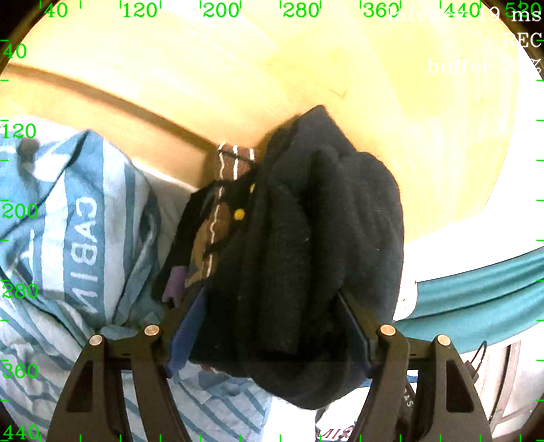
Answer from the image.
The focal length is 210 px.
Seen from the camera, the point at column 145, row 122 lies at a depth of 16.9 cm.
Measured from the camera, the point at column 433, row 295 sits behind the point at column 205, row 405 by 51.4 cm.
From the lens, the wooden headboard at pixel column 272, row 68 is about 11.4 cm away.
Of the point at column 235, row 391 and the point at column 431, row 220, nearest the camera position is the point at column 235, row 391.
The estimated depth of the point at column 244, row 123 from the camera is 16.7 cm.
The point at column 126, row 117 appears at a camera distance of 15.5 cm.
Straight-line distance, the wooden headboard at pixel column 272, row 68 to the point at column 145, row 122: 14.5 cm.
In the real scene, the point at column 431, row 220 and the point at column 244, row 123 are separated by 42.4 cm, point to point.
